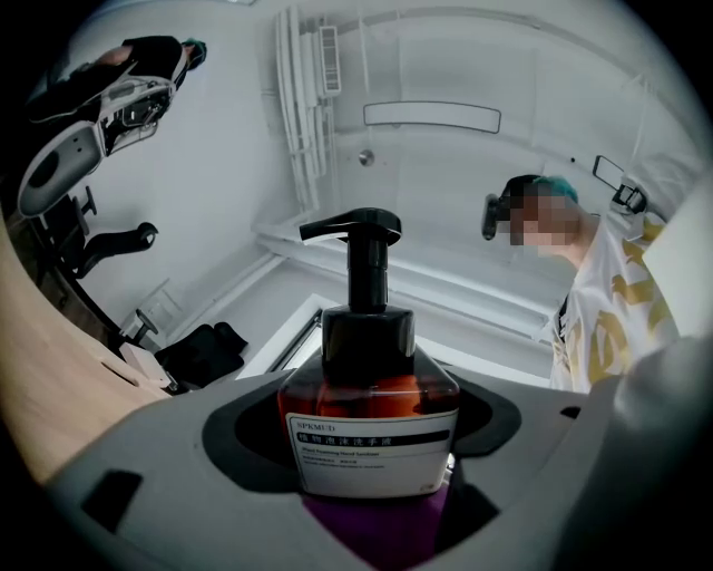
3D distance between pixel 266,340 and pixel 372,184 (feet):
7.4
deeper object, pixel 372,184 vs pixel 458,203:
pixel 372,184
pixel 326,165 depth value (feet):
6.6
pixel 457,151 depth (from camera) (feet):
4.6
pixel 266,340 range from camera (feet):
4.3
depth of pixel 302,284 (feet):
5.8
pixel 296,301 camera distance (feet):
5.3
